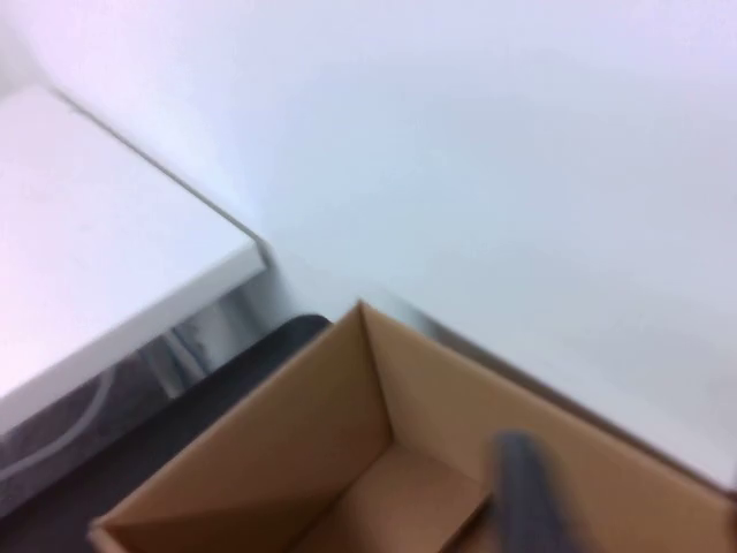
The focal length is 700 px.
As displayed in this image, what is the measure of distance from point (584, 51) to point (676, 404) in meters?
0.186

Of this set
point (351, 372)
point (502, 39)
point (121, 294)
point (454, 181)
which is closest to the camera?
point (502, 39)

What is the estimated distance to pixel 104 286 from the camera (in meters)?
0.656

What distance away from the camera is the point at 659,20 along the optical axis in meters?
0.238

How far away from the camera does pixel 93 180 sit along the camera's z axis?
80.1cm

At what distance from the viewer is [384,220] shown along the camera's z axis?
1.508ft

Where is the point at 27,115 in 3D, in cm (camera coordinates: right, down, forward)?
(-46.2, -24.0, 96.0)

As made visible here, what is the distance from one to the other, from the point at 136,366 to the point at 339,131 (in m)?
0.393

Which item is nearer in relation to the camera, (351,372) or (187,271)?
(351,372)

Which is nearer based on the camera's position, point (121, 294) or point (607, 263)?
point (607, 263)

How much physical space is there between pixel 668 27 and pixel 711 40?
0.015 metres

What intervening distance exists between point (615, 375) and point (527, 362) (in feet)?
0.213

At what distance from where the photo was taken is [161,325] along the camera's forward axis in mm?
639

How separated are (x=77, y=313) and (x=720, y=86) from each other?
557mm

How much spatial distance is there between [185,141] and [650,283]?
18.45 inches

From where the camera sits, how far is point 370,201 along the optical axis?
1.504 feet

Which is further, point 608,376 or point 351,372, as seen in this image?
point 351,372

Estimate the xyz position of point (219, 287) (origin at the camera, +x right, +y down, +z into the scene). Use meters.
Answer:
(-0.139, -0.004, 0.659)

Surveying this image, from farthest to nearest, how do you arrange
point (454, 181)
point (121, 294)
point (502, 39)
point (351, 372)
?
point (121, 294), point (351, 372), point (454, 181), point (502, 39)

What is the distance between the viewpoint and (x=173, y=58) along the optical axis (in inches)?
22.14

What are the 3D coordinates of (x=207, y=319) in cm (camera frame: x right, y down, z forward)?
(-16.8, 3.0, 74.2)

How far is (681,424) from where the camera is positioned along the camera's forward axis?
1.176 feet

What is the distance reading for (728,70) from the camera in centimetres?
23.1
